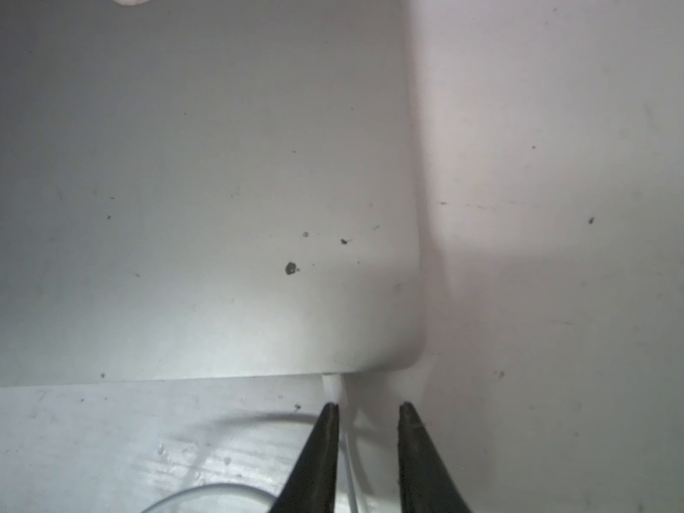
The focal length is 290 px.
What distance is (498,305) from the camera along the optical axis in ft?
0.344

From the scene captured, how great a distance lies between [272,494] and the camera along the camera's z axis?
110 millimetres

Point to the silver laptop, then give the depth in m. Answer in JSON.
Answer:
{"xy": [176, 200], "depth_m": 0.111}

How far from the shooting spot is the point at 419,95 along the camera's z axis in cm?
11.5

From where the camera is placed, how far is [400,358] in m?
0.098

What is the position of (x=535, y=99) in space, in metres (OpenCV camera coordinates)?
(0.078, -0.059, 0.110)

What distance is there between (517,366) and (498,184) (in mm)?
65

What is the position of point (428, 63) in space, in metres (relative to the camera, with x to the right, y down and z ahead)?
(0.036, -0.075, 0.116)

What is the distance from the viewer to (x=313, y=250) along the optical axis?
103 millimetres

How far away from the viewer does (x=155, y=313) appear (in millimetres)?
108

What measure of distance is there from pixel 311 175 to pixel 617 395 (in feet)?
0.438

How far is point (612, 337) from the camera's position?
0.099 metres

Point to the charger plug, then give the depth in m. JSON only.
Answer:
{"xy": [331, 386], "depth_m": 0.111}

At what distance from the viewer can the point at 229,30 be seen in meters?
0.115

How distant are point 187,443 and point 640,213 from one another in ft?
0.631

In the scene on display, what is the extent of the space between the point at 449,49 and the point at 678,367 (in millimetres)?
142
